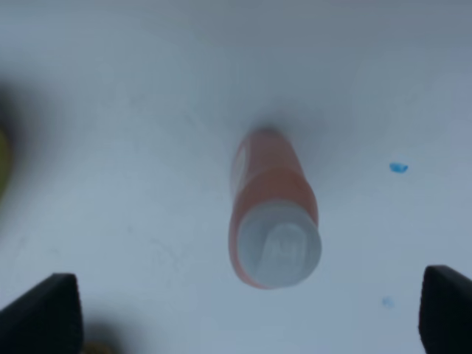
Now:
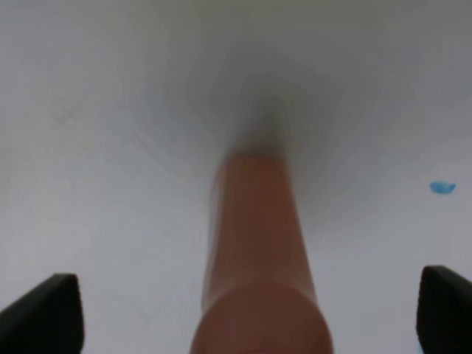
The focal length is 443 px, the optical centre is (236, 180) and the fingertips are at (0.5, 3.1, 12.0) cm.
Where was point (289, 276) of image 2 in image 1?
[292, 168]
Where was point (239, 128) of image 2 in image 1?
[258, 116]
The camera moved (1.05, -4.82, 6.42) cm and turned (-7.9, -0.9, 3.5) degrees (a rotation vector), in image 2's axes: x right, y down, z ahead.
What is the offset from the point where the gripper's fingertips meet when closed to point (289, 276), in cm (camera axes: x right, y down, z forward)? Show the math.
Match in image 1: (292, 168)
Lens distortion: small
Without the rotation = (292, 168) rotated by (7.9, 0.9, -3.5) degrees = (297, 103)
Disparity in y = 103 - 276 = -173 px
Pixels from centre = 103 - 180 = -77 px
Depth = (focal length · move down - pixels from centre · move ahead) / disparity = (443 · (-4.82) - (-77) · 6.42) / (-173) = (-2135.26 - (-494.34)) / (-173) = -1640.92 / (-173) = 9.5 cm
Right of the camera = (x - centre x) · depth / focal length = (289 - 236) · 9.5 / 443 = 1.1 cm
Down from the camera = (y - centre y) · depth / focal length = (276 - 180) · 9.5 / 443 = 2.1 cm
From the fingertips = (right, down, depth) - fingertips = (1.1, 2.1, 9.5) - (0.5, 3.1, 12.0) = (0.6, -1.0, -2.5) cm
Would the fingertips close on that exact spot? no
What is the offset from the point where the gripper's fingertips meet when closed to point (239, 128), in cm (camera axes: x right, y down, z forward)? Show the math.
Match in image 1: (258, 116)
Lens distortion: small
Without the rotation = (258, 116) rotated by (7.9, 0.9, -3.5) degrees = (260, 50)
Disparity in y = 50 - 128 = -78 px
Pixels from centre = 50 - 180 = -130 px
Depth = (focal length · move down - pixels from centre · move ahead) / disparity = (443 · (-4.82) - (-130) · 6.42) / (-78) = (-2135.26 - (-834.6)) / (-78) = -1300.66 / (-78) = 16.7 cm
Right of the camera = (x - centre x) · depth / focal length = (239 - 236) · 16.7 / 443 = 0.1 cm
Down from the camera = (y - centre y) · depth / focal length = (128 - 180) · 16.7 / 443 = -2.0 cm
From the fingertips = (right, down, depth) - fingertips = (0.1, -2.0, 16.7) - (0.5, 3.1, 12.0) = (-0.4, -5.1, 4.7) cm
Would the fingertips close on that exact spot? no
